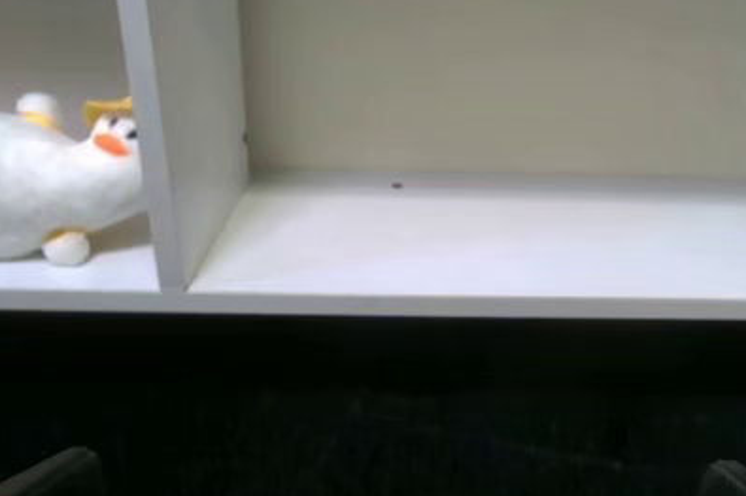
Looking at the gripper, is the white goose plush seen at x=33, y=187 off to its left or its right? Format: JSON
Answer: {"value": "left"}
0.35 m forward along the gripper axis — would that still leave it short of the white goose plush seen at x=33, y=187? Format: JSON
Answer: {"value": false}
